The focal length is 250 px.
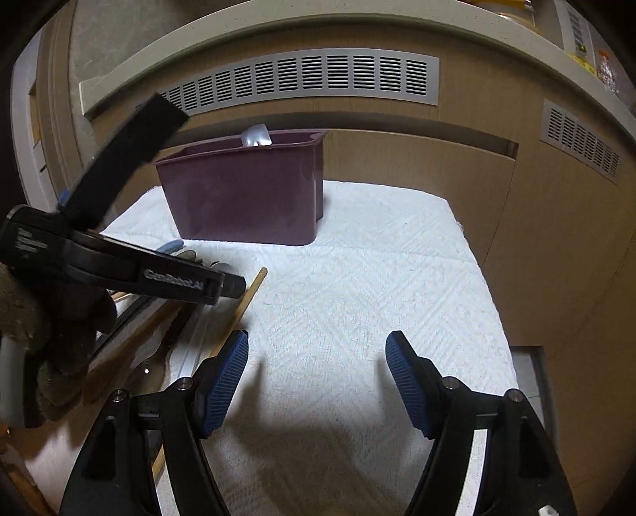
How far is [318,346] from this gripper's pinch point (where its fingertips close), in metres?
0.037

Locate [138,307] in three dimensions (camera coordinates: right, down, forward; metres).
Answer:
(-0.171, 0.036, 0.189)

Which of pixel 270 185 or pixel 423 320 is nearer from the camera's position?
pixel 423 320

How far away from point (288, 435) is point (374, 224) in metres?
0.235

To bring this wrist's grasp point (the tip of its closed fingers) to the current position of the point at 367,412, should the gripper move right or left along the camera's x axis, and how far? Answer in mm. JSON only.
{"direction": "right", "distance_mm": 29}

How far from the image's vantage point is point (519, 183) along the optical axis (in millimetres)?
288

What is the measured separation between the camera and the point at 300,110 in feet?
1.033

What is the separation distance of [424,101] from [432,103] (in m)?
0.013

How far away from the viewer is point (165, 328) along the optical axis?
0.173m

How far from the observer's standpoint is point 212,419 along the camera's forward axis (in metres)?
0.068

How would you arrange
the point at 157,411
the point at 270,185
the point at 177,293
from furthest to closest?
the point at 270,185 → the point at 177,293 → the point at 157,411

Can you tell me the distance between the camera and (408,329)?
0.549 ft

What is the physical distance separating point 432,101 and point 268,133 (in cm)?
23.7

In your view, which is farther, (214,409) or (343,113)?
(343,113)

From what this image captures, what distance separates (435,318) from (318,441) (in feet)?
0.405

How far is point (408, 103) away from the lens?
0.273 m

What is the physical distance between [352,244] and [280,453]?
0.655ft

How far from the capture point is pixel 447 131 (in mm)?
288

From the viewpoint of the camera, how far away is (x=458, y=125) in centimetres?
27.0

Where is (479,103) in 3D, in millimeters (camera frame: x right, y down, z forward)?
(239, -244, 236)

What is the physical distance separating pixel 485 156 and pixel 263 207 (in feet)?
1.115

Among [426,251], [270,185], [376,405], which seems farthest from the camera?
[426,251]

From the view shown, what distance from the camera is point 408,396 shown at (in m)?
0.082

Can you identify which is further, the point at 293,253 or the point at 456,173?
the point at 456,173

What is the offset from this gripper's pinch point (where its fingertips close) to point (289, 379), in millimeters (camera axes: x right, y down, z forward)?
(-18, 33, 15)

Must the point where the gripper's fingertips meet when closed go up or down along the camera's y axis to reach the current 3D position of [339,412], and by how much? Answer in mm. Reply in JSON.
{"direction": "down", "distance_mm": 47}

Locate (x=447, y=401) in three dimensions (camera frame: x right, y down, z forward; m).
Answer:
(0.044, 0.044, 0.065)
